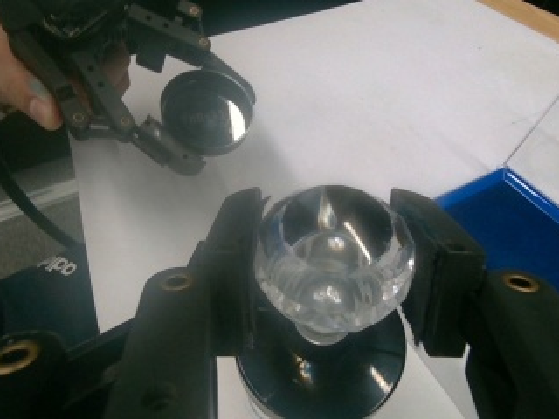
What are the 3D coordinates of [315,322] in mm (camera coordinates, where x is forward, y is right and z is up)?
(76, 7, -23)

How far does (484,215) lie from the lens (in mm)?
234

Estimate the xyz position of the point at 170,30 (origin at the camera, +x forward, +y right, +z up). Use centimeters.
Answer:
(22.9, -6.5, 10.7)

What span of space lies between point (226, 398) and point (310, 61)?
325 millimetres

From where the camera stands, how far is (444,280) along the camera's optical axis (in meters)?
0.074

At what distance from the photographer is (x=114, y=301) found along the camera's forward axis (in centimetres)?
22.7

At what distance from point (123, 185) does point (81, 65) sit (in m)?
0.103

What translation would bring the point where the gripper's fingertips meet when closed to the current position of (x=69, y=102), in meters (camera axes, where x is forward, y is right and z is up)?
(0.087, -0.122, 0.062)

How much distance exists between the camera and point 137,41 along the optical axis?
239mm

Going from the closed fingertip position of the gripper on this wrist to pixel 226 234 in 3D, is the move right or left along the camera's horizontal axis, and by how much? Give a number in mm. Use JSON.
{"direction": "left", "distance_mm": 25}

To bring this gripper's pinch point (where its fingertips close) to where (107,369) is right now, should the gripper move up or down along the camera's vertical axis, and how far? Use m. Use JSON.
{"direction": "down", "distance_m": 0.021}

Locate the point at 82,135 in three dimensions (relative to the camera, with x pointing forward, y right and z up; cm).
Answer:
(20.6, -10.5, 4.0)

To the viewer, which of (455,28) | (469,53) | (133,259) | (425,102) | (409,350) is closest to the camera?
(409,350)

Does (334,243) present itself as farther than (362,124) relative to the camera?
No

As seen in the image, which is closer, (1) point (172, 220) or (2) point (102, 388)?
(2) point (102, 388)

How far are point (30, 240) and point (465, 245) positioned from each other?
4.160ft

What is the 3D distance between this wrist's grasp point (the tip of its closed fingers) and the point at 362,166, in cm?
18.7

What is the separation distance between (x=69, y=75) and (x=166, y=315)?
7.69 inches

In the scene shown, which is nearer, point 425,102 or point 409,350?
point 409,350

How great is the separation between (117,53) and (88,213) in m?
0.111

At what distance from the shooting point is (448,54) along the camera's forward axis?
38.8cm

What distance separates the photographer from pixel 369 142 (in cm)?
30.6

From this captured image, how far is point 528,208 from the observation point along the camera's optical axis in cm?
23.6

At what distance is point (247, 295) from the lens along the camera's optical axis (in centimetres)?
7.9

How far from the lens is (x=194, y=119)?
22.9 cm

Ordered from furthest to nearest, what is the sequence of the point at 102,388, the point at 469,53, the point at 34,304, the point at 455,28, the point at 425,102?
the point at 455,28, the point at 469,53, the point at 425,102, the point at 34,304, the point at 102,388
